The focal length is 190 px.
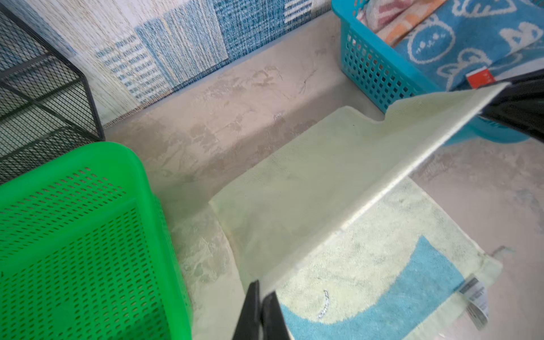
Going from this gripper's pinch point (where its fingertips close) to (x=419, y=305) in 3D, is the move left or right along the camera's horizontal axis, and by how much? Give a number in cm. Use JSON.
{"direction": "right", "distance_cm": 18.3}

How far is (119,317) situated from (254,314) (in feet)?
0.893

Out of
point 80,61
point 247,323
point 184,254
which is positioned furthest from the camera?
point 80,61

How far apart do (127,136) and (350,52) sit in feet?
1.298

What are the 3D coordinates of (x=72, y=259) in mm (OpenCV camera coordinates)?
(-265, 126, 266)

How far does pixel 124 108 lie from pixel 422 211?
517mm

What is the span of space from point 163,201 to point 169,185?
0.024m

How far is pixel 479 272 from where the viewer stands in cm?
22.4

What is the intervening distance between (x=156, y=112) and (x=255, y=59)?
21.3 cm

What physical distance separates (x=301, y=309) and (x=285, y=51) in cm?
40.3

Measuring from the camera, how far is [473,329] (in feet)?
0.680

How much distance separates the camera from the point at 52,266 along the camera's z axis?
0.872 ft

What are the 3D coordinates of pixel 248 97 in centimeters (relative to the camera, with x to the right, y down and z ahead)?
(-2.3, -11.3, 34.7)

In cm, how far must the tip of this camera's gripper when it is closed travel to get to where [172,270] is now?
11.4

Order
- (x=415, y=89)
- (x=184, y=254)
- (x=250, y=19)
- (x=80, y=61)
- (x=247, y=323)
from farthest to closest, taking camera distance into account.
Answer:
(x=250, y=19) > (x=80, y=61) > (x=184, y=254) > (x=415, y=89) > (x=247, y=323)

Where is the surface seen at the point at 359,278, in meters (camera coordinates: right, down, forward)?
(0.120, 0.131, 0.233)

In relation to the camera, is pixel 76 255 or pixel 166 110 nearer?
pixel 76 255

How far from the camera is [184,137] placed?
0.329m

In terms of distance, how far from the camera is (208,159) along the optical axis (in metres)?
0.310

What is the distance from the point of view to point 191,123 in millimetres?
338

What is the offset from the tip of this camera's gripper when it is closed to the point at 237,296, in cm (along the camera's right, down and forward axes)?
(-2.9, 10.4, 14.4)

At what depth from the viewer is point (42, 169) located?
213mm

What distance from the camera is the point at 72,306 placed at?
24.5 cm

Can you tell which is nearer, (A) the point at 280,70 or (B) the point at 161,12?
(B) the point at 161,12

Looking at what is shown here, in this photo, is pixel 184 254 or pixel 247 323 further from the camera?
pixel 184 254

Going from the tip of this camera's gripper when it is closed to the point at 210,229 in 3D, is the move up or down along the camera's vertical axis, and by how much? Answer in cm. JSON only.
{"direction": "down", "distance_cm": 3.5}

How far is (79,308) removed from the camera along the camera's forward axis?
243 millimetres
